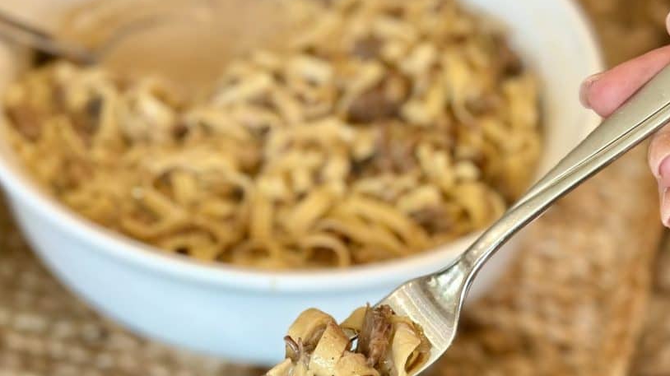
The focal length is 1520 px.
which is nearer, the piece of beef at (375, 334) or the noodles in bowl at (295, 129) the piece of beef
What gripper opening do I need for the piece of beef at (375, 334)? 10 mm
Report the longest visible dimension of the piece of beef at (375, 334). 20 mm
